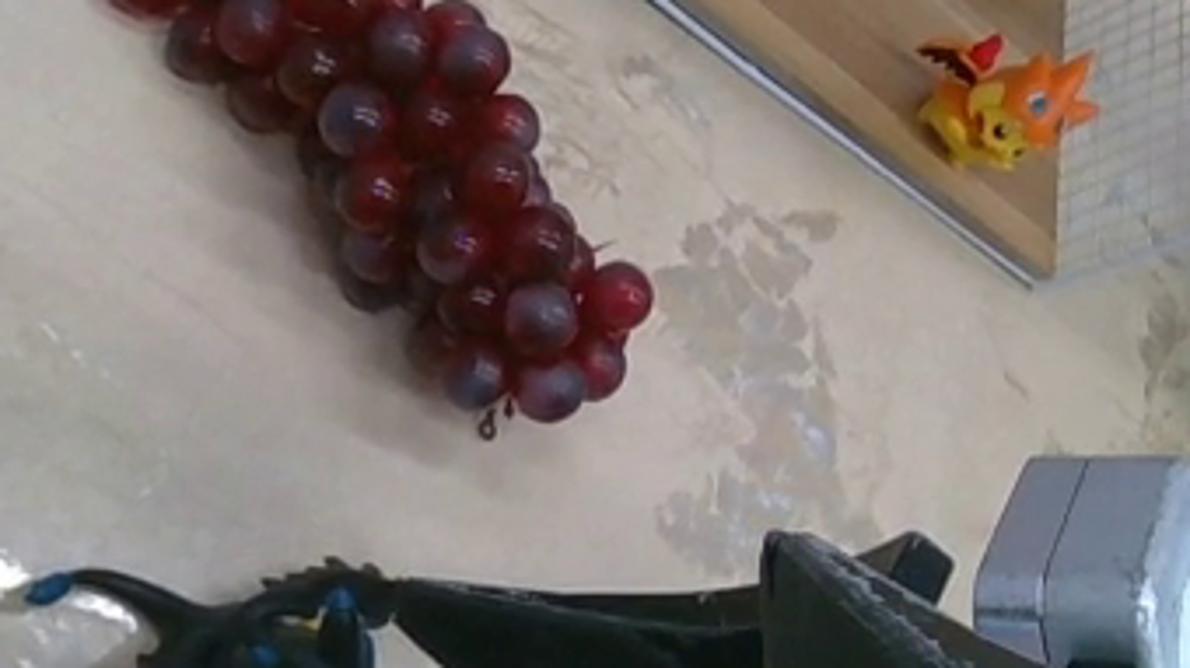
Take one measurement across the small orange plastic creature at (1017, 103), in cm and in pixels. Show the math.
Real size ≈ 6.4 cm
Opposite edges: (925, 103), (1093, 103)
Apparent size = 1093 - 925 = 168 px
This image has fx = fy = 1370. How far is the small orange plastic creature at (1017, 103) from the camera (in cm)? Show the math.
Depth = focal length · real size / apparent size = 1370 · 6.4 / 168 = 52.2 cm
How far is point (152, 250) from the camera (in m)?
0.38
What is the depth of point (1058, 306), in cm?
63.1
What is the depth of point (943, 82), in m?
0.59
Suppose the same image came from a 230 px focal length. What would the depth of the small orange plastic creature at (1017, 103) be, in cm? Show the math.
Depth = focal length · real size / apparent size = 230 · 6.4 / 168 = 8.8 cm
